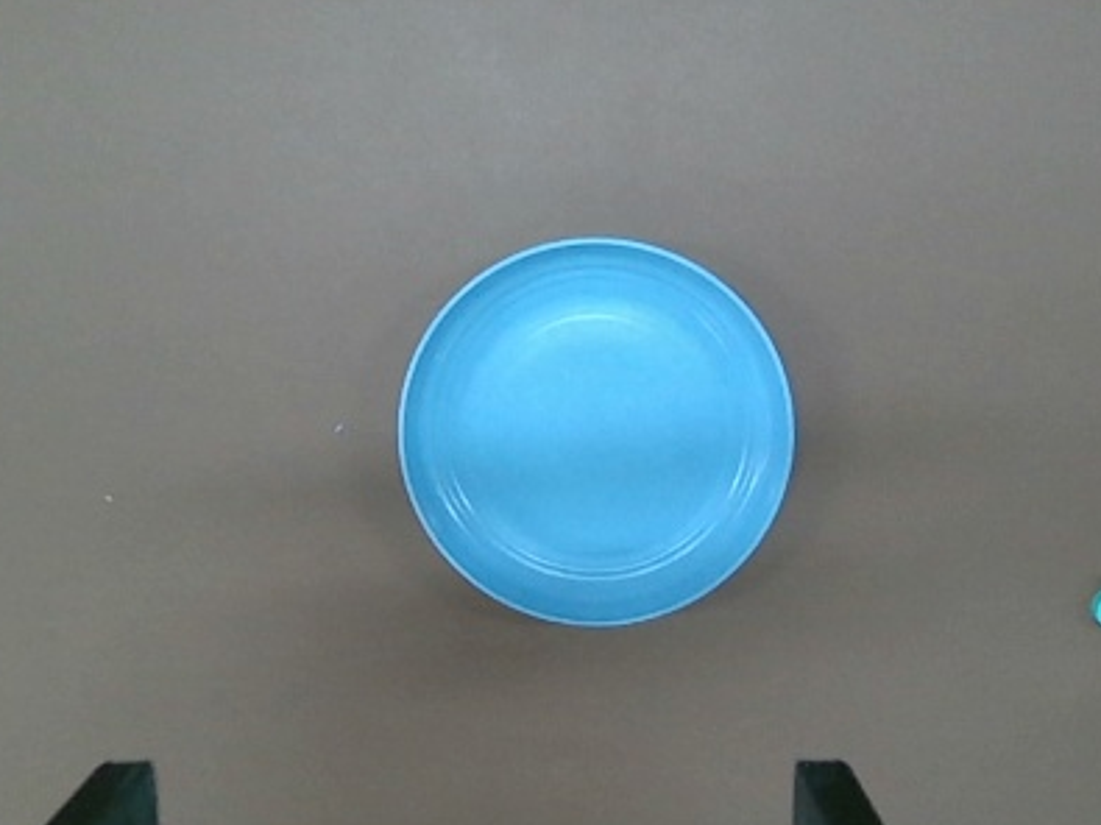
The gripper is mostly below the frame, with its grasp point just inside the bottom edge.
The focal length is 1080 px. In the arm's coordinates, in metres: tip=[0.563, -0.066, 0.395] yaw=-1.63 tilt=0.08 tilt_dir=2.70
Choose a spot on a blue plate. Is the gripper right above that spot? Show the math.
Blue plate: at (597, 399)
Spot straight below the gripper: (550, 373)
Error right in the picture ≈ 0.024 m
Error up in the picture ≈ -0.015 m
Picture right, in the arm's axes = (cos(yaw), sin(yaw)) = (cos(-1.63), sin(-1.63)) = (-0.059, -0.998)
Picture up, in the arm's axes = (-sin(yaw), cos(yaw)) = (0.998, -0.059)
Move = error right * picture right + error up * picture up = 0.024 * (-0.059, -0.998) + (-0.015) * (0.998, -0.059) = (-0.016, -0.023) m
New position = tip + move = (0.563, -0.066) + (-0.016, -0.023) = (0.547, -0.089) m
Length of the move = sqrt((-0.016)^2 + (-0.023)^2) = 0.028 m
Lined up (within 0.02 m)? 0.028 >= 0.02, so no
